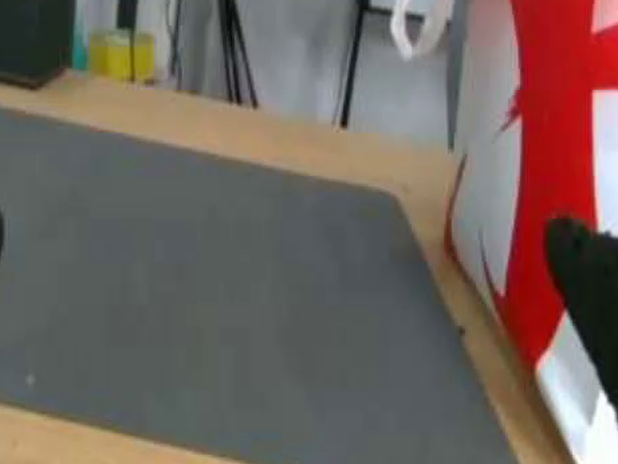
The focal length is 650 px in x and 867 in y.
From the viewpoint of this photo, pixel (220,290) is 0.42 meters away.
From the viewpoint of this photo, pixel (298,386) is 0.35 meters away.
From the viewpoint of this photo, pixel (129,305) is 0.37 meters away.
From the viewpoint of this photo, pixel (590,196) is 0.31 meters away.
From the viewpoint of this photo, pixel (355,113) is 3.20 meters away.
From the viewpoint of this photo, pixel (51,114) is 0.66 meters away.
